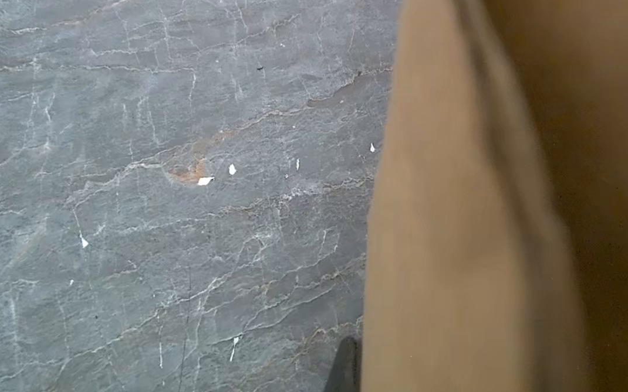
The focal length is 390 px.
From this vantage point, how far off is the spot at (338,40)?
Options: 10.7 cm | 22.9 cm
22.9 cm
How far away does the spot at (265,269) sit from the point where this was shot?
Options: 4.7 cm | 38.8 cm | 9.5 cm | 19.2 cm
19.2 cm
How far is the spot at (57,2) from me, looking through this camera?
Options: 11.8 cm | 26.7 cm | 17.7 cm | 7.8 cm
26.7 cm
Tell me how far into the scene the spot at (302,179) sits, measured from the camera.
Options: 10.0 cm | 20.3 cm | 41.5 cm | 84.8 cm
20.3 cm
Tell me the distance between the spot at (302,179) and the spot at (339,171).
1.9 cm
